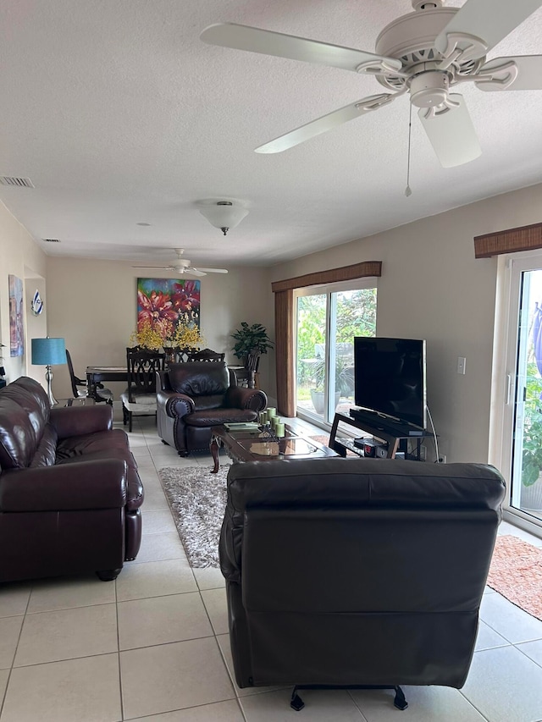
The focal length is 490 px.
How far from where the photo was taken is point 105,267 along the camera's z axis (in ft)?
25.6

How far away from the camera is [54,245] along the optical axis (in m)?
6.40

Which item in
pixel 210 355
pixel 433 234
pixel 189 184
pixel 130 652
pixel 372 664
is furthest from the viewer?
pixel 210 355

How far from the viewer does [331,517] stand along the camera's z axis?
1556 mm

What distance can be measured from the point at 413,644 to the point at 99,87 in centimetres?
247

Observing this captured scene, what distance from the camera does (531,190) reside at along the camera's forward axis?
3.36m

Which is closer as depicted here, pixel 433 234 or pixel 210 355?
pixel 433 234

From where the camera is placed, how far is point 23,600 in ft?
8.16

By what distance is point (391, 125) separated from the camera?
2.44 metres

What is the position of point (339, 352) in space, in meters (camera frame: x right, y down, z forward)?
(0.89, -0.11, 6.39)

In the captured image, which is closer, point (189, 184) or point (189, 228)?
point (189, 184)

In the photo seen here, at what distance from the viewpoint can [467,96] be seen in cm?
212

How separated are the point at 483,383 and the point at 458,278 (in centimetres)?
88

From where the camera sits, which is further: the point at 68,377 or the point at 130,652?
the point at 68,377

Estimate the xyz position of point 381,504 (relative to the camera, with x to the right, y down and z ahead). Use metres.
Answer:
(0.35, 0.45, 1.56)

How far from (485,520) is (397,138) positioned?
1.98m

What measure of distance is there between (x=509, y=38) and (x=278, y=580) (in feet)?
6.59

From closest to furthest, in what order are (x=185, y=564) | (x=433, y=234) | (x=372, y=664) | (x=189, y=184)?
(x=372, y=664) < (x=185, y=564) < (x=189, y=184) < (x=433, y=234)

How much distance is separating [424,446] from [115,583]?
281 cm

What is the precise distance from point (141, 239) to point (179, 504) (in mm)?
3461

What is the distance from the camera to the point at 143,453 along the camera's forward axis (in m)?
5.26

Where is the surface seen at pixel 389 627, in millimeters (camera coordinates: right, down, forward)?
(409, 916, 1687)

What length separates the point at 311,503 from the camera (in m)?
1.55
